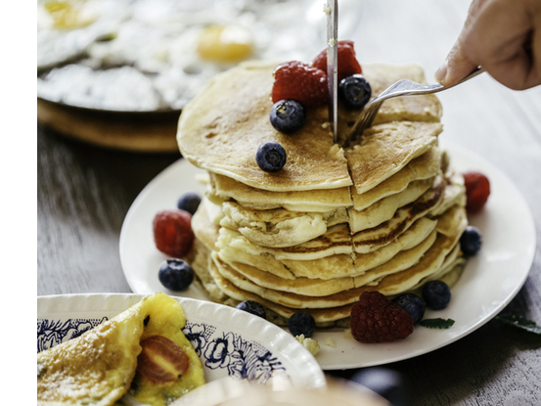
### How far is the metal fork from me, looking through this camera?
About 40cm from the camera.

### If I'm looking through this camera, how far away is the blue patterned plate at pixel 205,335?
Estimated at 38cm.

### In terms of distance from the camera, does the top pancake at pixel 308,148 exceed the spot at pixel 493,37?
Yes.

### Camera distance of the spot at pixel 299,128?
Maybe 42cm.

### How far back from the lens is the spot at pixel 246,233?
About 41cm.

